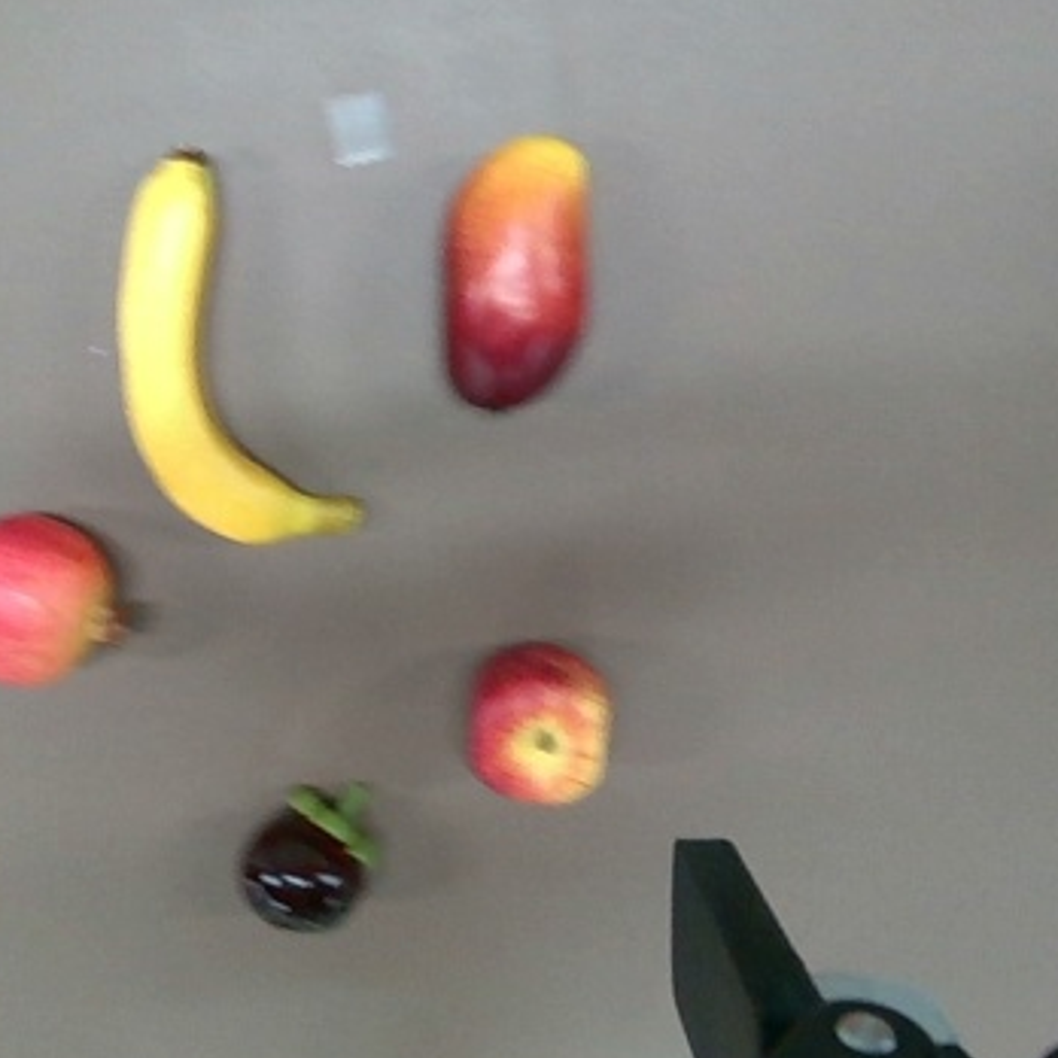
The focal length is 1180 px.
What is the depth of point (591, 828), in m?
0.607
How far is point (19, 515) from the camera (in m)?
0.553
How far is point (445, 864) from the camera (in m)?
0.612
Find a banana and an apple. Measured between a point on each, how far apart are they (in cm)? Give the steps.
Banana: pixel (205, 472), depth ≈ 54.3 cm
Apple: pixel (536, 740), depth ≈ 53.0 cm
Difference in the image plane ≈ 19.3 cm
Depth difference = 54.3 - 53.0 = 1.3 cm
Total distance = sqrt(difference in the image plane^2 + depth difference^2) = sqrt(19.3^2 + 1.3^2) = 19.3 cm
